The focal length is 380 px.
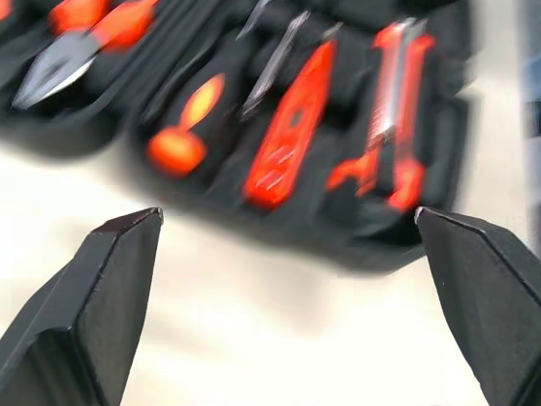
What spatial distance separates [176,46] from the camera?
0.592ft

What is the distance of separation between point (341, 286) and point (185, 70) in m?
0.120

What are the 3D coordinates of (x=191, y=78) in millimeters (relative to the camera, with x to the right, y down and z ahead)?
(-37, -58, 176)

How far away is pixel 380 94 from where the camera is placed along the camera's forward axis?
0.193 meters

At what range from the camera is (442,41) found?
0.221 metres

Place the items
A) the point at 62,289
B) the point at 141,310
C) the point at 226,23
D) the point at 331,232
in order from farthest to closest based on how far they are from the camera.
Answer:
the point at 226,23 > the point at 331,232 > the point at 141,310 > the point at 62,289

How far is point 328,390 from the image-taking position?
13.7 cm

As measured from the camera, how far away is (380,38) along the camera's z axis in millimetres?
219

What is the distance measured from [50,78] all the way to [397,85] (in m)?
0.165

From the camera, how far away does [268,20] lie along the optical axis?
8.25 inches

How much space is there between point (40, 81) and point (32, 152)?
31 millimetres

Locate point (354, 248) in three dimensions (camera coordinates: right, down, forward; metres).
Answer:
(0.031, 0.017, 0.143)

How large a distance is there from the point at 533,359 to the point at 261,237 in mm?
111

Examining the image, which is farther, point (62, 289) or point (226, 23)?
point (226, 23)

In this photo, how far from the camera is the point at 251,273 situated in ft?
0.506

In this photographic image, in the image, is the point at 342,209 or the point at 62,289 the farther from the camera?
the point at 342,209

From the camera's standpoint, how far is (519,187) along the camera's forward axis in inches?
8.00

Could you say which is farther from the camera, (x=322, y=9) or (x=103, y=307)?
(x=322, y=9)

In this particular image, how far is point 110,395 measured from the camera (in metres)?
0.068

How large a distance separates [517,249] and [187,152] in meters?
0.119

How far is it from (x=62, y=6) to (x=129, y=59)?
0.163ft

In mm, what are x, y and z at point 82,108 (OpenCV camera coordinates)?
(-81, -41, 162)

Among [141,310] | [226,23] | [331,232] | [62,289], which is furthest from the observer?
[226,23]
